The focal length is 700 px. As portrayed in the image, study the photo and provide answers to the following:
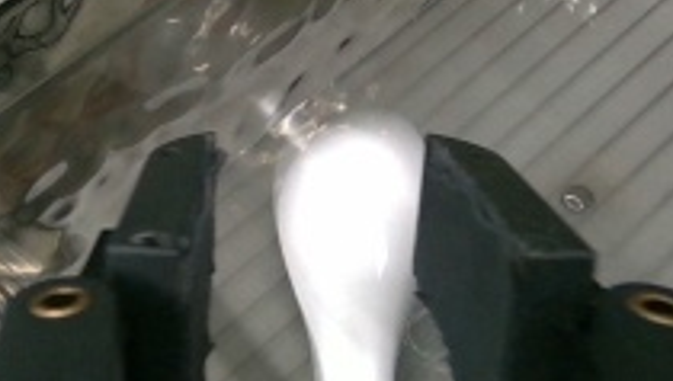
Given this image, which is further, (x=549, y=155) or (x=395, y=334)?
(x=549, y=155)

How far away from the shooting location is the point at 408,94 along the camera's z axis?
0.701 feet

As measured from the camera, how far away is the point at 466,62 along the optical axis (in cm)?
21.8

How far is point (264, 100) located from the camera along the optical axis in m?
0.20

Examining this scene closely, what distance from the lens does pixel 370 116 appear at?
0.21 m

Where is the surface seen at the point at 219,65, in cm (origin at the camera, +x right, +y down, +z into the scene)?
(-2.9, -3.1, 17.1)

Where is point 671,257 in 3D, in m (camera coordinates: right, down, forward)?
(0.085, 0.017, 0.192)

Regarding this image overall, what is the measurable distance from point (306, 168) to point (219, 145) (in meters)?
0.03

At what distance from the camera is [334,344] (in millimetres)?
173

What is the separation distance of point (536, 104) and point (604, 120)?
19mm

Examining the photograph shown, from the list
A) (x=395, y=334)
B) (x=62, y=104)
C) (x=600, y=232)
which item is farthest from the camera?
(x=600, y=232)

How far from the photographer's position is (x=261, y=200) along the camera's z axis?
20.1cm

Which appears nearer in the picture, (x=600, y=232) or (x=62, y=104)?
(x=62, y=104)

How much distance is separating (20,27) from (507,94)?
138 mm

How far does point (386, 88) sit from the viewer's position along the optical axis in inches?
8.47

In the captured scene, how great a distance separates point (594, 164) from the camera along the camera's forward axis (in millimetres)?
203

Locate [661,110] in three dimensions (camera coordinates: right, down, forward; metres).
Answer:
(0.091, -0.023, 0.209)

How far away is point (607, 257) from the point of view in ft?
0.63

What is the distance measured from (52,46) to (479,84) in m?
0.12

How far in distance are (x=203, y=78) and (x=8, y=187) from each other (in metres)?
0.05

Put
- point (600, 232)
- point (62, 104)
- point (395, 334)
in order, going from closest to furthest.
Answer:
point (62, 104) → point (395, 334) → point (600, 232)
